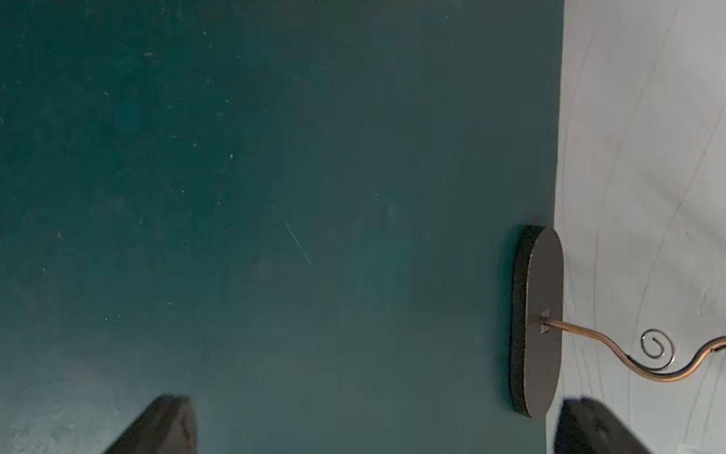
camera-to-point at <288, 120> minus camera-to-point at <79, 412>, in centimeters? Digits only.
7
Let me know the depth of the point at <227, 367>. Give it in centimeters. Digits only.
34
Roughly how far is the point at <577, 160> from the point at <79, 412> in the actual scene, in centimeters? Digits only.
69
the depth at the point at <614, 75>, in centimeters? Digits only.
73
Camera distance of the point at <325, 51>, in centimeters? Digits only.
37
